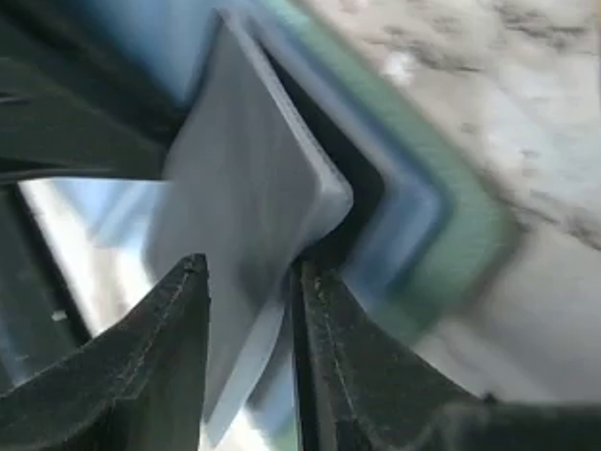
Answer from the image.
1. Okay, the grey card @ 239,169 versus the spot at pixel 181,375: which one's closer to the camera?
the spot at pixel 181,375
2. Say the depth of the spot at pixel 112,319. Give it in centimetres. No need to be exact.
roughly 26 cm
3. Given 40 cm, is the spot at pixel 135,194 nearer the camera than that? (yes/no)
yes
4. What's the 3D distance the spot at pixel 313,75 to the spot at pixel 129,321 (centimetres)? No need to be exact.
roughly 6 cm
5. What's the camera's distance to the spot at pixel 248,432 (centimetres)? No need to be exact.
roughly 22 cm
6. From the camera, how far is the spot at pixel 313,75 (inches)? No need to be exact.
roughly 6 in
